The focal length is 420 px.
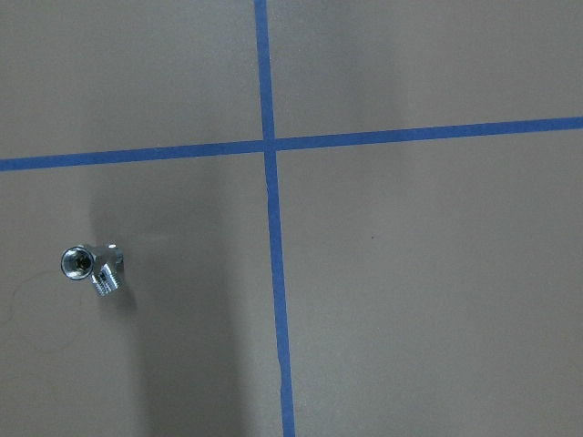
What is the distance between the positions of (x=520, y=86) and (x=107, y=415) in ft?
1.481

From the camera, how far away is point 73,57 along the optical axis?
35.7 centimetres

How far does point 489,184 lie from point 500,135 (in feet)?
0.140

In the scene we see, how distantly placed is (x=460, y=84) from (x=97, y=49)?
309 millimetres

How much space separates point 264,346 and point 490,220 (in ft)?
0.724

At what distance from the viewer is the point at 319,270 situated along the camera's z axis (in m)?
0.359

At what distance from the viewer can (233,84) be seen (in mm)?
357

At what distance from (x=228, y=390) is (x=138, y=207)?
6.88 inches

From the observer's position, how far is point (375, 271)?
0.359 metres

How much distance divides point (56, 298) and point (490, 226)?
1.233 feet

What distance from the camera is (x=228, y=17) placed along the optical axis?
1.168ft

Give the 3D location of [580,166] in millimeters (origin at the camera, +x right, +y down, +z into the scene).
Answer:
(247, -44, 357)

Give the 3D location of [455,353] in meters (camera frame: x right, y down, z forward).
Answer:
(0.141, 0.117, 0.360)

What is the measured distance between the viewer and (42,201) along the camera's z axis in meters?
0.358

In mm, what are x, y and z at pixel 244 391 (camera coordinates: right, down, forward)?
(-40, 149, 360)

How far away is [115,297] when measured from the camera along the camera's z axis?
359 millimetres

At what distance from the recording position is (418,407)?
0.360 meters

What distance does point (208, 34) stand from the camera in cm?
35.6
